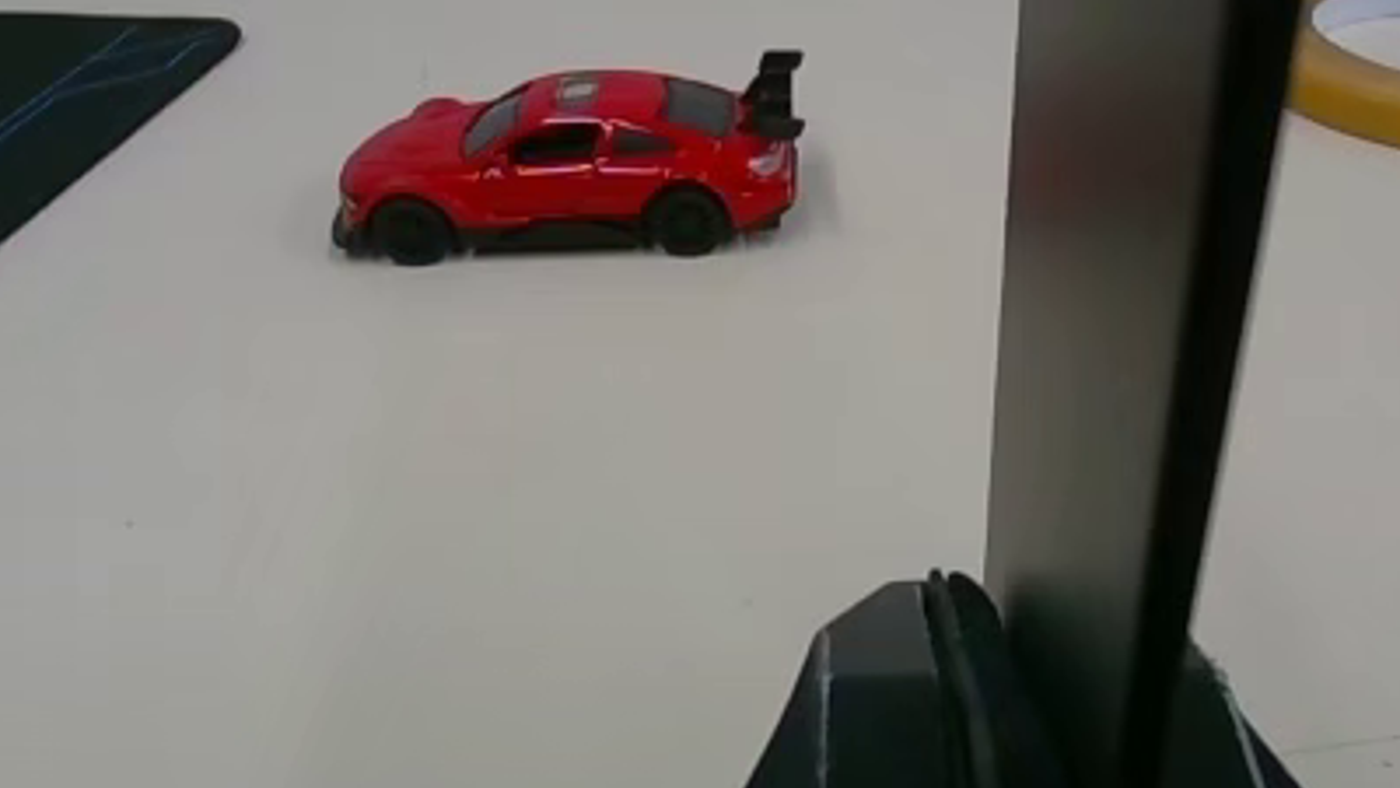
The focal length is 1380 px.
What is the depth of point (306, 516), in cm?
23.2
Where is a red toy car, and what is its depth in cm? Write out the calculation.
Position in the image: (586, 159)
Endpoints: (340, 195), (792, 146)
Apparent span = √((792 - 340)² + (195 - 146)²) = 455 px
True span ≈ 10.0 cm
Distance = focal length × true span / apparent span = 1380 × 10.0 / 455 = 30.3 cm
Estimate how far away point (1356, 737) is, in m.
0.189
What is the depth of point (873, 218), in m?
0.311
